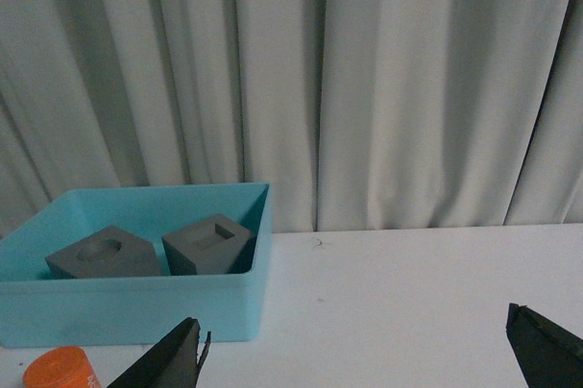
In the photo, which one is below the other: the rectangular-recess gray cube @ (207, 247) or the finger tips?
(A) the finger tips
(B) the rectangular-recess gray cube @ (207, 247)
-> A
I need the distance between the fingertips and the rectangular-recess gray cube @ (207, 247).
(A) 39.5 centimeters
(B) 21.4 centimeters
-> A
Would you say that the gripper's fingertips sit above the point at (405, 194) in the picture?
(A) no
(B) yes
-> A
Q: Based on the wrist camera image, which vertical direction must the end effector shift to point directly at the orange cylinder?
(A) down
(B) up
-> A
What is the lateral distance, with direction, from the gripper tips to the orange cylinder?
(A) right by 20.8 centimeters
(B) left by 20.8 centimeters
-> B
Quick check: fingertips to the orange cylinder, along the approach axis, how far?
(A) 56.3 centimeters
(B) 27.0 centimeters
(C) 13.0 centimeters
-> C
